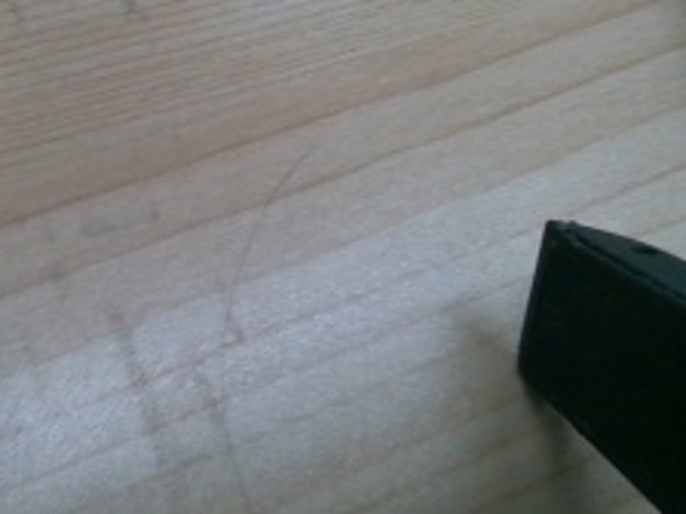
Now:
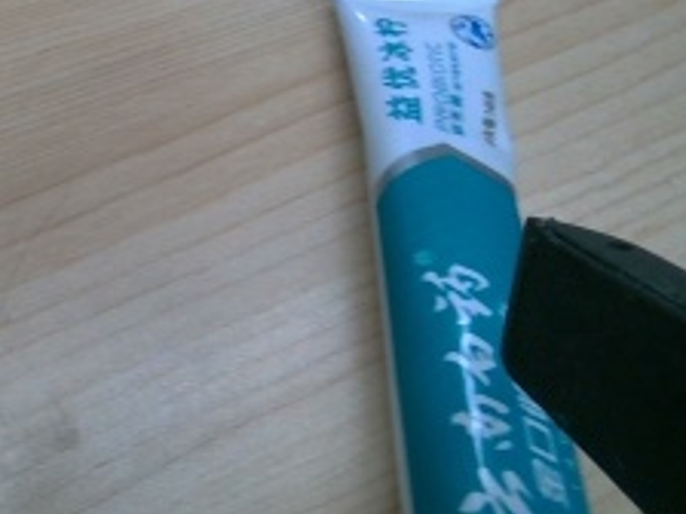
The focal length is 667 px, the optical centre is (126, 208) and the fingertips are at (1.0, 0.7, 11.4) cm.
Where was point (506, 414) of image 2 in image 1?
out of view
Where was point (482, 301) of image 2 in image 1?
out of view
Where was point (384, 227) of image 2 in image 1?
out of view
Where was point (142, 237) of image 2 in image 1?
[439, 216]
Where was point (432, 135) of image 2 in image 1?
out of view
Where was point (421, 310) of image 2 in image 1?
out of view
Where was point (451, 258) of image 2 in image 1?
out of view
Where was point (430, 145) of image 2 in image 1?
out of view
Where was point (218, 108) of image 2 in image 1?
[524, 33]
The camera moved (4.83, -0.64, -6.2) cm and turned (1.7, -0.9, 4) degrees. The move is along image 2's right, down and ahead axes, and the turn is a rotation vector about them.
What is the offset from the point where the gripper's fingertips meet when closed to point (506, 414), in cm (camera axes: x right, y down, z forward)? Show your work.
Match in image 1: out of view, so can't triangulate
Estimated depth ≈ 11.9 cm
Right of the camera = (x - centre x) · depth / focal length = (506 - 126) · 11.9 / 667 = 6.8 cm
Down from the camera = (y - centre y) · depth / focal length = (414 - 208) · 11.9 / 667 = 3.7 cm
From the fingertips = (right, down, depth) - fingertips = (6.8, 3.7, 11.9) - (1.0, 0.7, 11.4) = (5.8, 3.0, 0.5) cm
Between the fingers? no
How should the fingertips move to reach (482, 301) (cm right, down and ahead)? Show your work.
Match in image 1: out of view, so can't triangulate
Estimated depth ≈ 13.1 cm
Right of the camera = (x - centre x) · depth / focal length = (482 - 126) · 13.1 / 667 = 7.0 cm
Down from the camera = (y - centre y) · depth / focal length = (301 - 208) · 13.1 / 667 = 1.8 cm
From the fingertips = (right, down, depth) - fingertips = (7.0, 1.8, 13.1) - (1.0, 0.7, 11.4) = (6.0, 1.1, 1.7) cm
Between the fingers? no
